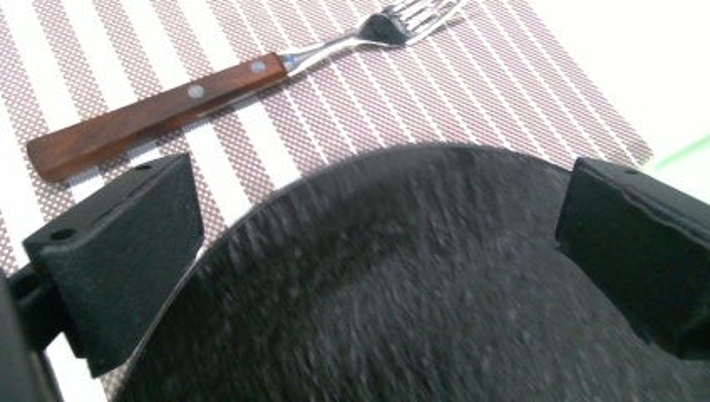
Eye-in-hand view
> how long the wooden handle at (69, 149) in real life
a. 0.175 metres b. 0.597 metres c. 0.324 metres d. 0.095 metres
d.
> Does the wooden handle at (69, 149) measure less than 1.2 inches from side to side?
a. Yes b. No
a.
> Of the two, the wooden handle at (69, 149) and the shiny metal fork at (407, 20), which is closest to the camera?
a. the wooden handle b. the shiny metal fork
a.
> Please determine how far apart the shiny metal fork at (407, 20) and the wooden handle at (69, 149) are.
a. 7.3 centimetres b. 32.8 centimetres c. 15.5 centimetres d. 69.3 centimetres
c.
